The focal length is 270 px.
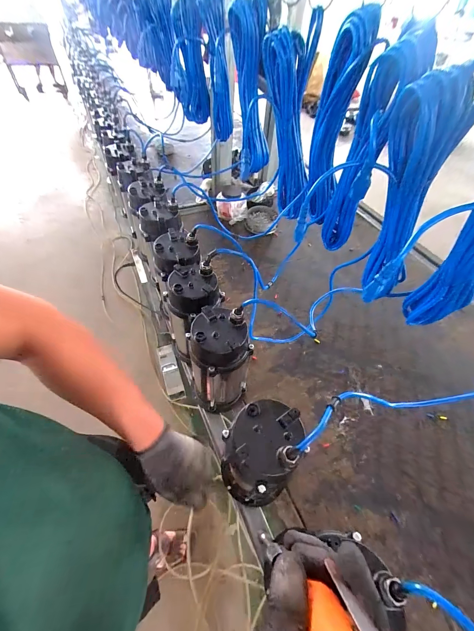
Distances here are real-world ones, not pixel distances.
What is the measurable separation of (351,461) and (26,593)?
615mm

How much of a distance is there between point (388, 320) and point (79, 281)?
2.180 m

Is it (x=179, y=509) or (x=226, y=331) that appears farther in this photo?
(x=179, y=509)

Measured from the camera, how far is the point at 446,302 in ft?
1.428

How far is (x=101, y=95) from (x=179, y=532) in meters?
2.130

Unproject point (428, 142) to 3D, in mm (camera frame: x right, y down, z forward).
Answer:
(256, -232, 356)

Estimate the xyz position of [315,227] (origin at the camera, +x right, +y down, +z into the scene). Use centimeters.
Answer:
(32.3, -36.6, 110.2)

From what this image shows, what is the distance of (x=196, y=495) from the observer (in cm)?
44.4

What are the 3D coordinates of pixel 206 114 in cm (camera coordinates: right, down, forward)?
(-12.7, -85.4, 113.0)

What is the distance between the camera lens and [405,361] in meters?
0.779

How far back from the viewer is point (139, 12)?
4.073 feet

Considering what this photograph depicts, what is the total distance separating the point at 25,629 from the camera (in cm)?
20.1

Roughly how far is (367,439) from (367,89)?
70.6 cm

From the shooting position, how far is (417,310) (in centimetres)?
46.5

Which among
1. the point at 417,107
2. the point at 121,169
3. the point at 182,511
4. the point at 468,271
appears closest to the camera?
the point at 417,107

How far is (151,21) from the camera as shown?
1.151 m

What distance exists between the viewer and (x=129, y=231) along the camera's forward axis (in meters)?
2.292

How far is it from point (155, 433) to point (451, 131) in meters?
0.625

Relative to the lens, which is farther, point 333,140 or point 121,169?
point 121,169

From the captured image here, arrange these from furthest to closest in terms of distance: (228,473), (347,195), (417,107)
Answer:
(228,473), (347,195), (417,107)

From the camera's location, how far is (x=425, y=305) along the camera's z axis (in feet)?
1.484

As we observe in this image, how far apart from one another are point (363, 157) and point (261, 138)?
1.294 ft

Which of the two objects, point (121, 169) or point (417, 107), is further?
point (121, 169)
